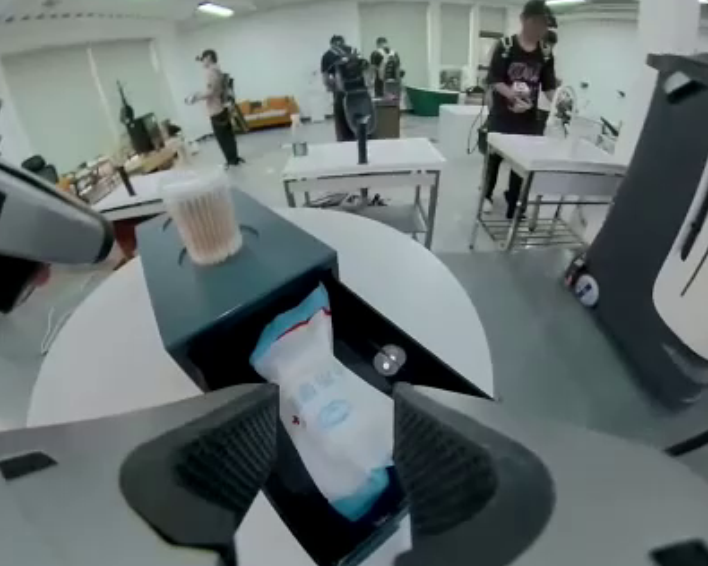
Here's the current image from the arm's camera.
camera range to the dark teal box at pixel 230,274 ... 21.3 cm
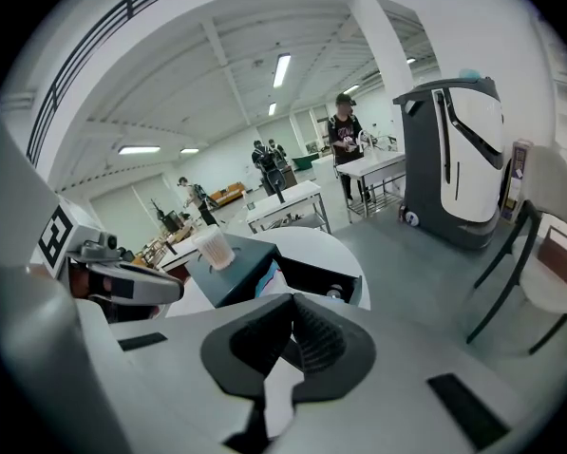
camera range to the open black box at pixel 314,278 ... 23.6 cm
